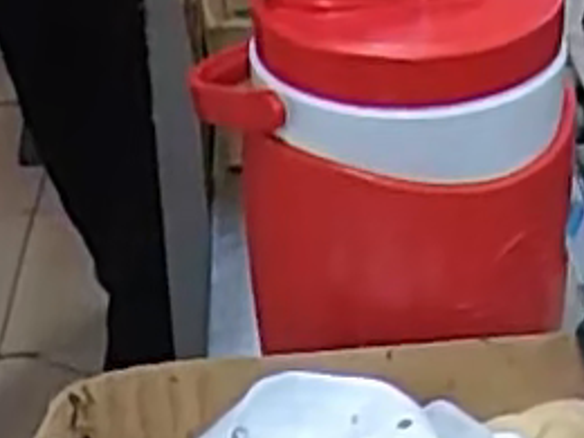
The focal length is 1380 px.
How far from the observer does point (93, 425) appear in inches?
21.80

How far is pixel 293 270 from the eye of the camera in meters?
0.59

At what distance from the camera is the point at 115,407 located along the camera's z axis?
55.4 cm

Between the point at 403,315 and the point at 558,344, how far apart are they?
0.215ft

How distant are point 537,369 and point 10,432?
133.6cm

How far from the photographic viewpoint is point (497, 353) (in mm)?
558

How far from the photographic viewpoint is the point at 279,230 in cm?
57.8

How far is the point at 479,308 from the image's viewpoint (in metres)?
0.57

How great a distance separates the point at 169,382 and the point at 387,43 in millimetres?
160

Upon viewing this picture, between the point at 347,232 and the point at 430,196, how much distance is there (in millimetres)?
39

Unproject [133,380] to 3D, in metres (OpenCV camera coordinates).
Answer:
(-0.063, 0.065, 0.549)

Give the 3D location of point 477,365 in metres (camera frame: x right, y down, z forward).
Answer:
(0.076, 0.060, 0.558)

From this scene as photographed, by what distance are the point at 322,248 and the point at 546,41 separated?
0.12 meters

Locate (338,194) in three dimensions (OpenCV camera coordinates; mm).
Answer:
(18, -10, 545)

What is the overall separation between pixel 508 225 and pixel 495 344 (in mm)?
50

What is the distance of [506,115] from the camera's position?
0.54m

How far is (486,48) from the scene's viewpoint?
1.710 ft

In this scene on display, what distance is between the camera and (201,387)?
1.822ft
